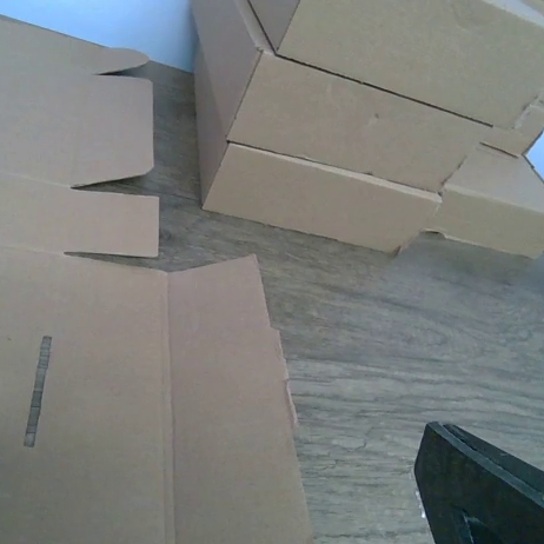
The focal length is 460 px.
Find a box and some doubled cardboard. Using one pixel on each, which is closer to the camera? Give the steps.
Box: pixel (284, 106), depth ≈ 29.3 cm
Doubled cardboard: pixel (517, 140), depth ≈ 49.8 cm
Comparison: 29.3 < 49.8
Answer: box
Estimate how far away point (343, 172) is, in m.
0.336
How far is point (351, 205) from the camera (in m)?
0.358
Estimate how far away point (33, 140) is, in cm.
34.5
